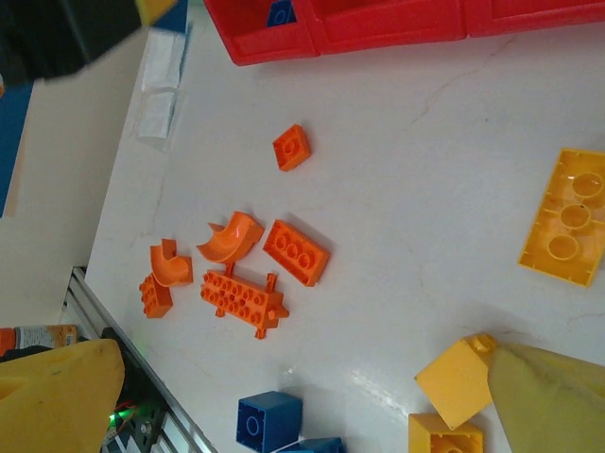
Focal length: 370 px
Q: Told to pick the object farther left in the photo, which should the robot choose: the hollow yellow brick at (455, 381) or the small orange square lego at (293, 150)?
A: the small orange square lego
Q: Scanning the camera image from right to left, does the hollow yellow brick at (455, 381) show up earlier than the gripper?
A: yes
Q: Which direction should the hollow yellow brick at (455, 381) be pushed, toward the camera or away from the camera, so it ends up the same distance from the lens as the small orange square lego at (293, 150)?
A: away from the camera
